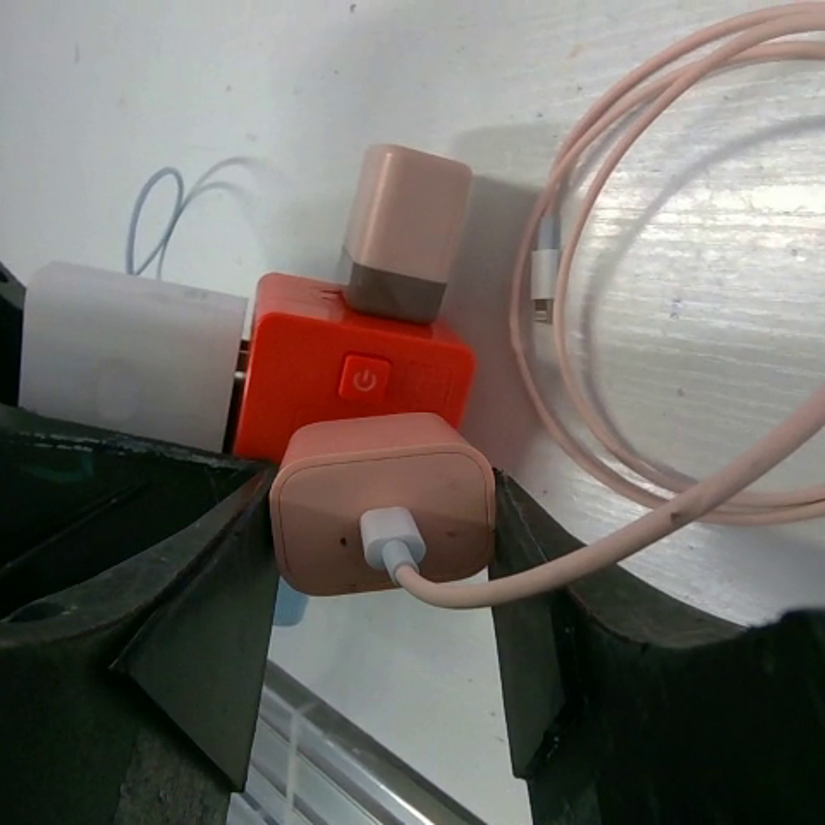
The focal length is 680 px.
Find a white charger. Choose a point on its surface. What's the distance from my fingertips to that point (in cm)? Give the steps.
Where the fingertips would meet: pixel (384, 493), depth ≈ 14.9 cm
White charger: pixel (126, 353), depth ≈ 17.2 cm
Ahead = object depth − fingertip depth = 17.2 − 14.9 = 2.3 cm
Right of the fingertips ≈ -6.7 cm
Down from the fingertips ≈ -3.3 cm
Distance = √(ahead² + right² + down²) = √(2.3² + (-6.7)² + (-3.3)²) = 7.8 cm
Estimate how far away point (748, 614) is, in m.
0.166
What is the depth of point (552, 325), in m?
0.201
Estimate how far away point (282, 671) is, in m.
0.317
